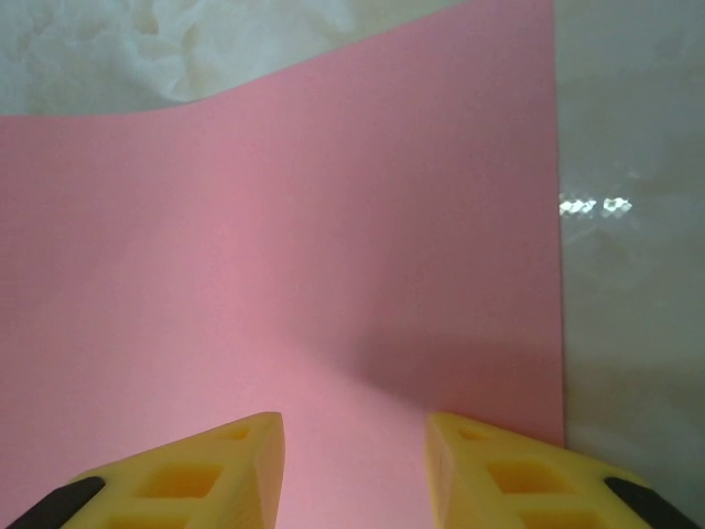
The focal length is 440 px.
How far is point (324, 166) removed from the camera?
9.8 cm

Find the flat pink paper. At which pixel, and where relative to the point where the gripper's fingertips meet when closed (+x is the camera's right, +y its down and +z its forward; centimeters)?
[331, 254], offset (-0.6, -3.9, 0.8)

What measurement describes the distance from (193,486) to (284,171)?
2.73 inches

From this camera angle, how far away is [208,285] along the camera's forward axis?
0.433 feet

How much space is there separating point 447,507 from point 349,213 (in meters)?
0.06

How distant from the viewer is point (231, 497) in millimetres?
60

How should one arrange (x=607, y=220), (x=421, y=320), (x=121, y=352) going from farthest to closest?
(x=121, y=352) > (x=421, y=320) > (x=607, y=220)

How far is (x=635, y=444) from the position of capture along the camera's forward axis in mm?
71

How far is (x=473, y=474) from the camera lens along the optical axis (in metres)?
0.06

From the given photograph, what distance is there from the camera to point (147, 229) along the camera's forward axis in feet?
0.48

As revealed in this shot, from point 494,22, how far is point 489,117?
0.049 ft

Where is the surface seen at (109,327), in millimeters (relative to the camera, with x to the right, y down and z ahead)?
(-101, 24, 178)

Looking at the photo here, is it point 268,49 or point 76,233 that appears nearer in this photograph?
point 268,49

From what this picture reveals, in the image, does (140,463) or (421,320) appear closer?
(140,463)

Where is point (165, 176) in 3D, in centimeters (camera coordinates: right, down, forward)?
(-5.8, -2.9, 13.4)

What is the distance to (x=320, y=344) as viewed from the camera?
4.28 inches

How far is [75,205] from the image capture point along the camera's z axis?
0.576ft

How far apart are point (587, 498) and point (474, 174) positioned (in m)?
0.05
